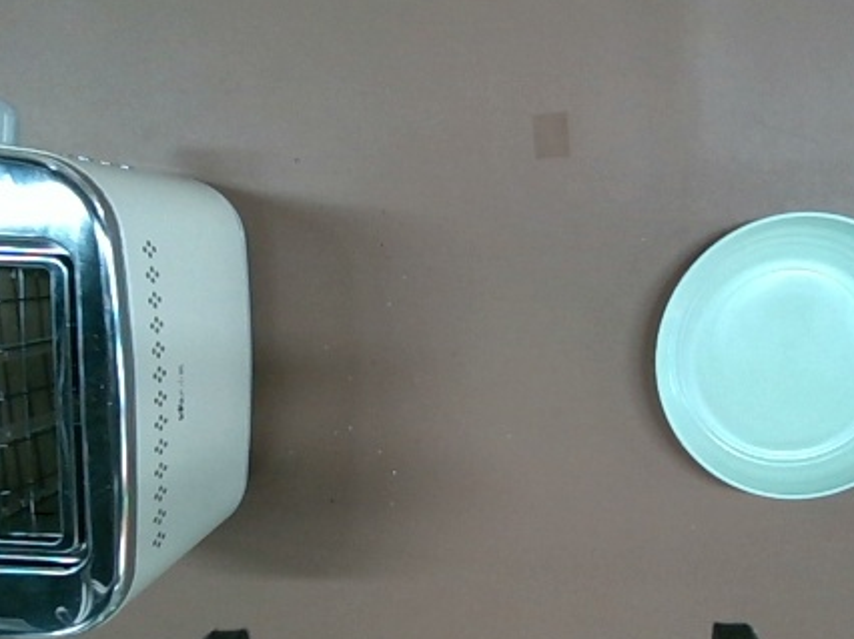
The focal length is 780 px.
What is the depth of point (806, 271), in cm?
53.8
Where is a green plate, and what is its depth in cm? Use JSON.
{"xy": [798, 363], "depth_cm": 54.7}
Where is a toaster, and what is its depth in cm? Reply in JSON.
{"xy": [81, 283], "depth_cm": 36.7}
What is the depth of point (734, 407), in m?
0.55
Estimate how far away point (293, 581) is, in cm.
58.0
